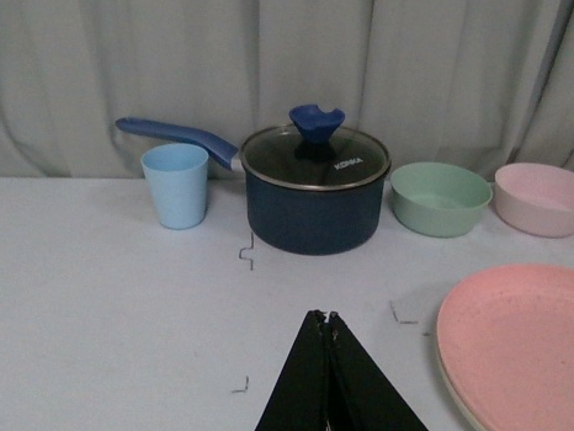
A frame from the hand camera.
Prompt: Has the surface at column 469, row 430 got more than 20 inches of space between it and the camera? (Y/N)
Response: N

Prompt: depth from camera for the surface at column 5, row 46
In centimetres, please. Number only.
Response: 55.8

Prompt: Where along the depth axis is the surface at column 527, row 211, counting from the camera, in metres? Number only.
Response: 0.579

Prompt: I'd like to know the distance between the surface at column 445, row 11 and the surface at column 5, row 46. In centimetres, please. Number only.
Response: 50.3

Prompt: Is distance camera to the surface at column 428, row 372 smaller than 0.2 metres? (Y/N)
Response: N

